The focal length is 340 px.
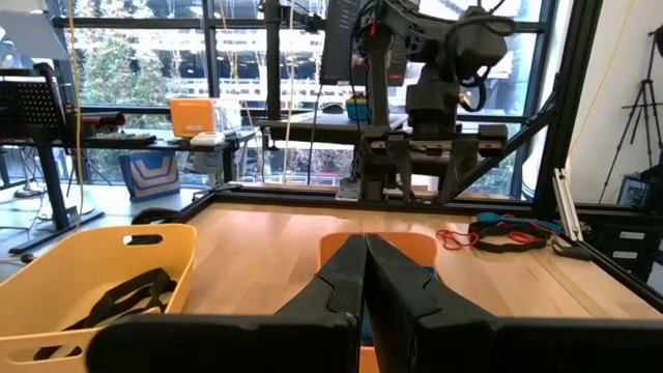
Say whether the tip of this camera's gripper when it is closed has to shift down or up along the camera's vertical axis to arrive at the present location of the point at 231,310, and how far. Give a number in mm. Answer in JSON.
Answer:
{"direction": "down", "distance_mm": 122}

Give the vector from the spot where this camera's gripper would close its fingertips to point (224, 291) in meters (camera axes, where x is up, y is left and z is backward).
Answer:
(-0.111, 0.152, -0.319)

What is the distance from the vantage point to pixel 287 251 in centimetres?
54.2

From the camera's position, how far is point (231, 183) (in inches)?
33.01

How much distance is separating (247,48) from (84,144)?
5.867 feet

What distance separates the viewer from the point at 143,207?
3.109m

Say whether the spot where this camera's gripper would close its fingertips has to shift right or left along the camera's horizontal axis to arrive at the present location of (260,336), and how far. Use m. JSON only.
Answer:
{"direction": "left", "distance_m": 0.018}

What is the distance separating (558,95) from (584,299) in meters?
0.395

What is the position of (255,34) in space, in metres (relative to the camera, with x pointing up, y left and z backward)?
(1.502, 0.768, -3.229)

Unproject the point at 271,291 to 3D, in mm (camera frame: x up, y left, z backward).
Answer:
(-131, 81, -432)

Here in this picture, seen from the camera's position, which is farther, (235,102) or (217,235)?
(235,102)

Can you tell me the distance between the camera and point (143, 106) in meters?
3.436

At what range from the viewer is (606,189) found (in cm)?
313.5

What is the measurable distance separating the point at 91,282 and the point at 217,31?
3.385 meters

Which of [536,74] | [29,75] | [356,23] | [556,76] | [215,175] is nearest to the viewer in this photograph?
[556,76]

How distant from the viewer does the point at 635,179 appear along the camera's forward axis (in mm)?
2513

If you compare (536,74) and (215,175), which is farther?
(536,74)

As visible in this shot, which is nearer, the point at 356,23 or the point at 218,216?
the point at 218,216

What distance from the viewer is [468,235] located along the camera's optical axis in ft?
2.003

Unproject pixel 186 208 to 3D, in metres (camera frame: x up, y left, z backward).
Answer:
(-0.037, 0.290, -0.657)

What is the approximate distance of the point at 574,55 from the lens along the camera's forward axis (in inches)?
23.78

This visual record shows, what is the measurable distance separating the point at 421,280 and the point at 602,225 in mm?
811

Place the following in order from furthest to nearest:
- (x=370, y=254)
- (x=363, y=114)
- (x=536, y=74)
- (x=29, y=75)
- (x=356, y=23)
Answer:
(x=536, y=74) → (x=29, y=75) → (x=363, y=114) → (x=356, y=23) → (x=370, y=254)

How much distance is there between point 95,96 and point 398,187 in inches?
151.60

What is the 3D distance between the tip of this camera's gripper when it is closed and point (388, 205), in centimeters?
62.6

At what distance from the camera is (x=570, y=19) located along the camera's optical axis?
602mm

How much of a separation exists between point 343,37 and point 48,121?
1.903 m
